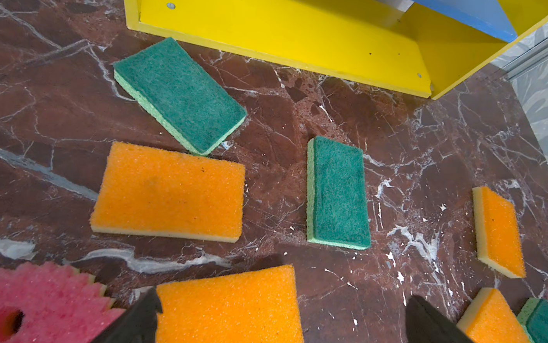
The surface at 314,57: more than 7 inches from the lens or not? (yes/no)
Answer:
yes
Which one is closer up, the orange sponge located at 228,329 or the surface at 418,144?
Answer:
orange sponge located at 228,329
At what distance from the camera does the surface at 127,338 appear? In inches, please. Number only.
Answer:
3.2
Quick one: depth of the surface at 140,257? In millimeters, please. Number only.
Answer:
223
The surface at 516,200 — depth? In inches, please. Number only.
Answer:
18.7
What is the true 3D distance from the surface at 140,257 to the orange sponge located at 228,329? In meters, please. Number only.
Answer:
0.091
